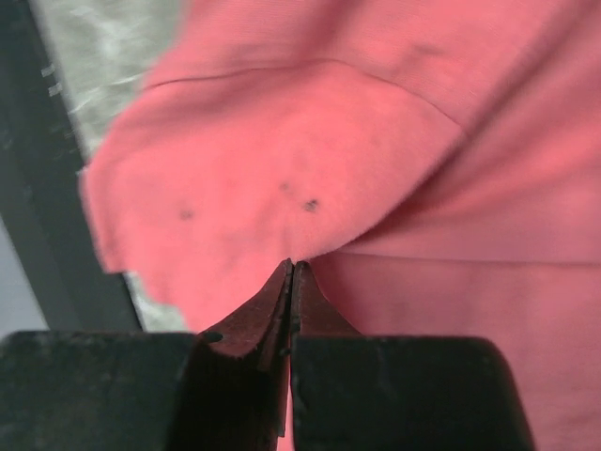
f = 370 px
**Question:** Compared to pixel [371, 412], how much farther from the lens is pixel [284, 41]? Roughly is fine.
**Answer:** 107 millimetres

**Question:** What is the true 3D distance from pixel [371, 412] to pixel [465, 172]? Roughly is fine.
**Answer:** 131 millimetres

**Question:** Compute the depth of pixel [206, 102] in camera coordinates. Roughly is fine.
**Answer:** 167 millimetres

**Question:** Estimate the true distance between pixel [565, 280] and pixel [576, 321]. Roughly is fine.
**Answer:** 19 millimetres

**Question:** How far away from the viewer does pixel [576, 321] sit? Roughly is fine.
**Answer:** 150 millimetres

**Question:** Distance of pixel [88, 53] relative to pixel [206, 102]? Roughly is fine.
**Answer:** 97 millimetres

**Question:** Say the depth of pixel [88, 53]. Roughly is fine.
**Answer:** 206 millimetres

